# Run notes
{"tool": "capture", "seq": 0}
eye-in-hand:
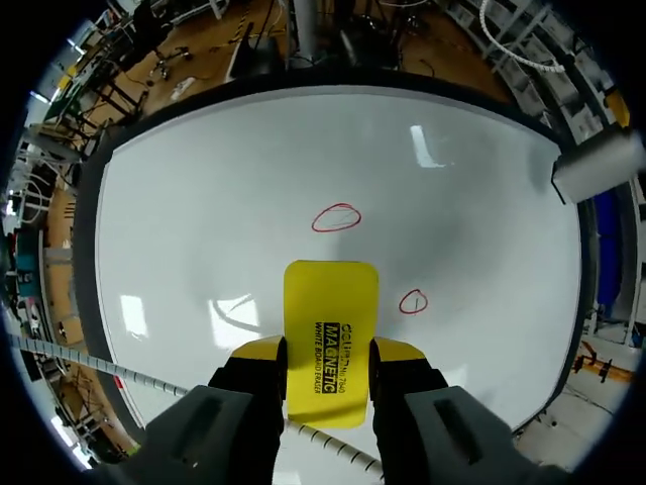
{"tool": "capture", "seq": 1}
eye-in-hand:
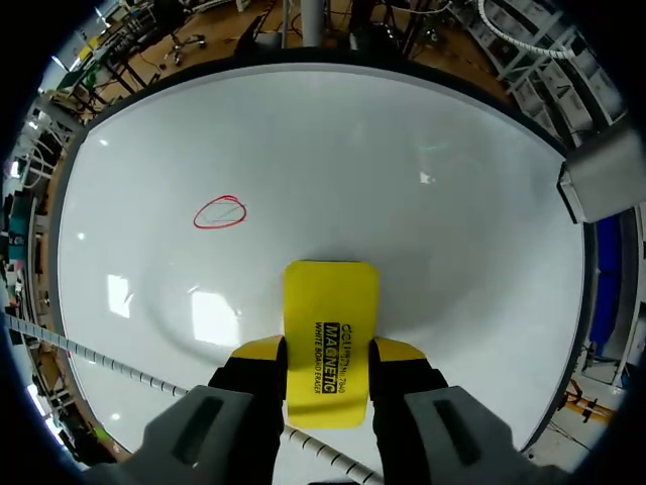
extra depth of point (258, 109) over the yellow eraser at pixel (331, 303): 41 mm
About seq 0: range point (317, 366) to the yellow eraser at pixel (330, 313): 29 mm
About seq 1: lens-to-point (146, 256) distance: 132 mm
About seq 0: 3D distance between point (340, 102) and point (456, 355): 305 mm
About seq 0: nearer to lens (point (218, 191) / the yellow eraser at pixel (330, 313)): the yellow eraser at pixel (330, 313)
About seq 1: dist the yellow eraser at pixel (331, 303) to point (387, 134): 130 mm
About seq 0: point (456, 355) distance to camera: 183 mm
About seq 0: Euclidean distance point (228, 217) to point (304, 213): 74 mm
